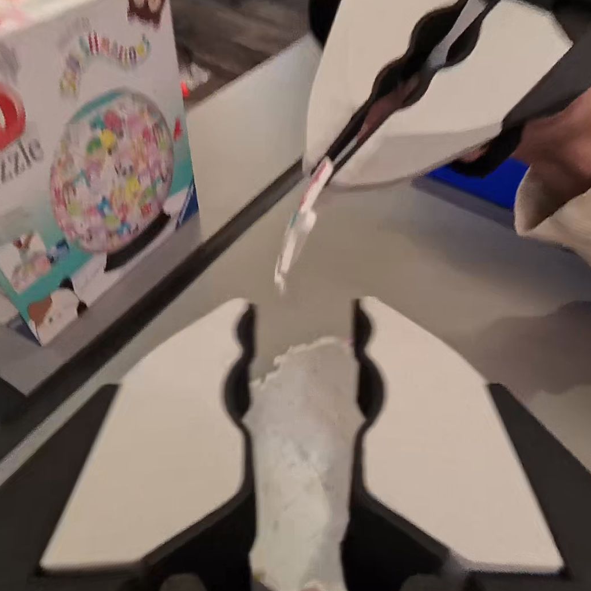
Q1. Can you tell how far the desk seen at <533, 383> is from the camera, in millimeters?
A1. 339 millimeters

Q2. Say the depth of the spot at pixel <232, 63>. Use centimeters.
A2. 216.7 centimeters

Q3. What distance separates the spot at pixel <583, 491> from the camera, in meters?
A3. 0.067 meters

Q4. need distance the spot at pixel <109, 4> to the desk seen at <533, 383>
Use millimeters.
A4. 377 millimeters

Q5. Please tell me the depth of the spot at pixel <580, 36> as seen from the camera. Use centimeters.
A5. 15.4 centimeters

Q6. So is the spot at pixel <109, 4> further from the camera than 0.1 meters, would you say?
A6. Yes

